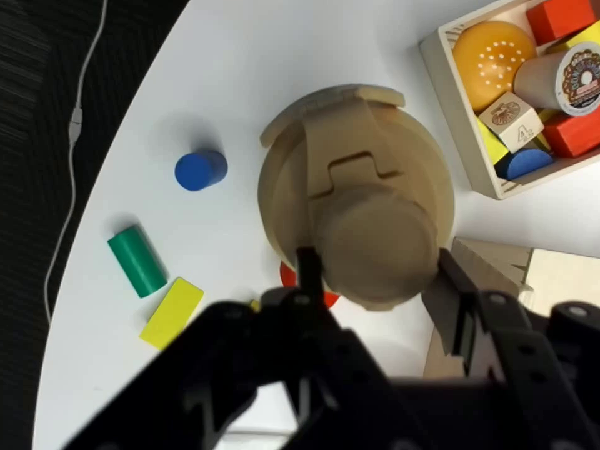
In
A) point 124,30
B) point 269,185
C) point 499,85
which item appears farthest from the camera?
point 124,30

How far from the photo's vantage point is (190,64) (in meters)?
0.40

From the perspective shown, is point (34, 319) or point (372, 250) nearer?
point (372, 250)

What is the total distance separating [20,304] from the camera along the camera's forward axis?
4.264ft

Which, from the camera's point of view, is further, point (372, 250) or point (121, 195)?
point (121, 195)

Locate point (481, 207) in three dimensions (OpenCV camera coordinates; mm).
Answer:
(161, -16, 412)

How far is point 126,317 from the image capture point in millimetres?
442

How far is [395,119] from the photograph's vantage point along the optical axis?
17.7cm

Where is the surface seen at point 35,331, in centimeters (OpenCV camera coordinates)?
(-77.2, 31.1, 131.5)

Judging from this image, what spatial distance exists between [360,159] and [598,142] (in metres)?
0.28

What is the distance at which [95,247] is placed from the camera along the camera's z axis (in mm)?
430

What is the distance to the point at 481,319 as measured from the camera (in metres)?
0.12

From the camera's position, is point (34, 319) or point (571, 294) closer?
point (571, 294)

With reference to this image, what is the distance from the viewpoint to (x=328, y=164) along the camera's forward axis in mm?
169

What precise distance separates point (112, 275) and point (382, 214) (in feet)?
1.16

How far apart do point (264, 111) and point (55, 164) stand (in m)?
1.03

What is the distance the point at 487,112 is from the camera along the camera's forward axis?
14.74 inches

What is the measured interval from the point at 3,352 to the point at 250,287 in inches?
49.78

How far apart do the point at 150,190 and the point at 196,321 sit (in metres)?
0.33

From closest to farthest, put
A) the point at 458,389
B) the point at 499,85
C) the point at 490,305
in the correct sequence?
the point at 458,389
the point at 490,305
the point at 499,85

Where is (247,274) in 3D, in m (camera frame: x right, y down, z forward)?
(-0.049, 0.046, 0.431)

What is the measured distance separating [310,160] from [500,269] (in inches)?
8.14

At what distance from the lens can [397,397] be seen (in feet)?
0.27
